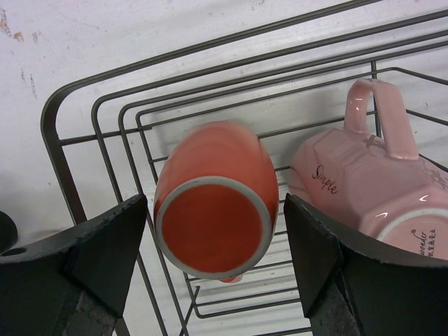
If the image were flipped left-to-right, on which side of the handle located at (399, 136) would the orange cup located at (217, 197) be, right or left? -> Right.
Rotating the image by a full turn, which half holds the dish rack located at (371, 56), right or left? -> Right.
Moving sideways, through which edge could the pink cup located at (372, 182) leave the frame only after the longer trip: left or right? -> Left.
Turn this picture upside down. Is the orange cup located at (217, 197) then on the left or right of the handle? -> Right.
